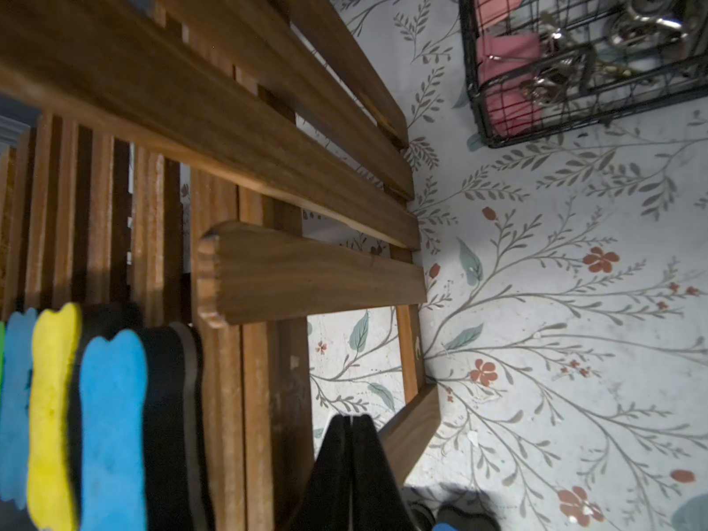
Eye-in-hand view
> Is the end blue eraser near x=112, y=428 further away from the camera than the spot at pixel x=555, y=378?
no
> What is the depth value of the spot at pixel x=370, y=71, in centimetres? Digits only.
17.3
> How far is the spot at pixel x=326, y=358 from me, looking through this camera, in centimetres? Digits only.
25.2
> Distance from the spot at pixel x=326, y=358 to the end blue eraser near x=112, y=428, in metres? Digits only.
0.172
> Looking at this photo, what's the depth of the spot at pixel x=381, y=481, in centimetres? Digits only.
6.7
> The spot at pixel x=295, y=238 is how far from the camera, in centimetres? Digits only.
9.4
